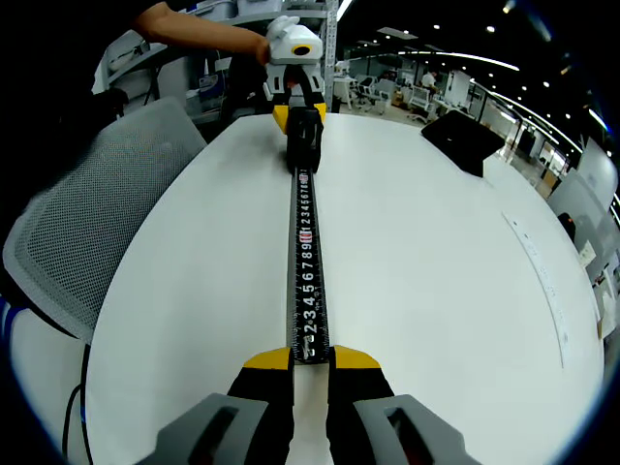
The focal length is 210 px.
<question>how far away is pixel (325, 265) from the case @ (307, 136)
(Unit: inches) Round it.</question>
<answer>7</answer>
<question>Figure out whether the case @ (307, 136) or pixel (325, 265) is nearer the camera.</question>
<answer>pixel (325, 265)</answer>
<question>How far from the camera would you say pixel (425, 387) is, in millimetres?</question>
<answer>107</answer>
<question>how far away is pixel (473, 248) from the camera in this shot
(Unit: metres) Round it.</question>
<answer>0.19</answer>
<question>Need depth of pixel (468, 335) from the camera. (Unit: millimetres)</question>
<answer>129</answer>
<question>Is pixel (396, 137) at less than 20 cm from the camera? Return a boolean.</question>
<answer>False</answer>
